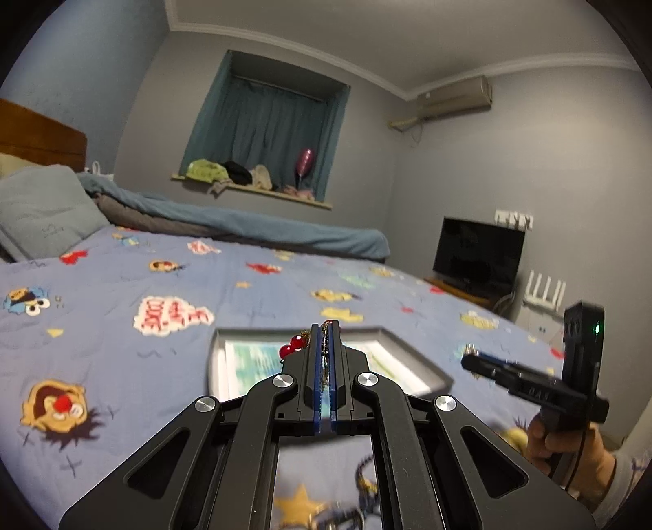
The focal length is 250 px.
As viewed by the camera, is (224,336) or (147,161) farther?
(147,161)

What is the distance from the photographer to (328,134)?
248.3 cm

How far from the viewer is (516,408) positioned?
266 millimetres

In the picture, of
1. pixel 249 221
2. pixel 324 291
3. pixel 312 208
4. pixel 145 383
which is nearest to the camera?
pixel 145 383

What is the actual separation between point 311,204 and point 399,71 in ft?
6.095

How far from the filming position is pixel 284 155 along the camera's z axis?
9.235 ft

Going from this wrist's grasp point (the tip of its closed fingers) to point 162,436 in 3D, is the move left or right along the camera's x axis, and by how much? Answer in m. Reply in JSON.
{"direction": "left", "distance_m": 0.043}

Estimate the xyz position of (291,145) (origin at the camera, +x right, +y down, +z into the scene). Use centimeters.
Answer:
(-43.5, -153.0, 280.6)

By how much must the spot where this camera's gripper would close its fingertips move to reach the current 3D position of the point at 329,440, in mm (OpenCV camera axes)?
(4, 137, 81)

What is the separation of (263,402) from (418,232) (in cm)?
243.7

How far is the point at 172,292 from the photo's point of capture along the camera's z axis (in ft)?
1.532

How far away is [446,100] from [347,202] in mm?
1532

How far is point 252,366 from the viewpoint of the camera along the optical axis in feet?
1.028

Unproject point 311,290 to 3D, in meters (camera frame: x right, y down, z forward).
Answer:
(-0.042, 0.060, 0.716)

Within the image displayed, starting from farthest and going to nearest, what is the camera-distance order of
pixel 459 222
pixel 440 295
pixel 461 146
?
pixel 461 146
pixel 459 222
pixel 440 295

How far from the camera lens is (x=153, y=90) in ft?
4.882

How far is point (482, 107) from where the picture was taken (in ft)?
5.177

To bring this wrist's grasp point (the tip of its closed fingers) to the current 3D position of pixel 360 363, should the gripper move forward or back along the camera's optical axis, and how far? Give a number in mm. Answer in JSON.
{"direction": "back", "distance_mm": 40}

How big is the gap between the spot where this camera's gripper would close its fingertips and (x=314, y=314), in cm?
42.1

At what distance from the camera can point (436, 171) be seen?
212.3 centimetres

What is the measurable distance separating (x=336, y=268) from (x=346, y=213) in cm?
168.8

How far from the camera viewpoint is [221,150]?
2.462 meters

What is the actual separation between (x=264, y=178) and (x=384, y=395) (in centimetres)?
265.4

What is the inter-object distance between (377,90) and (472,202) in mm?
1798

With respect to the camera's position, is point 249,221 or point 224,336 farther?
point 249,221

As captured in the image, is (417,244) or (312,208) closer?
(417,244)

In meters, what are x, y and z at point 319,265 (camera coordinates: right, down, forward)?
(-0.029, -0.018, 1.063)
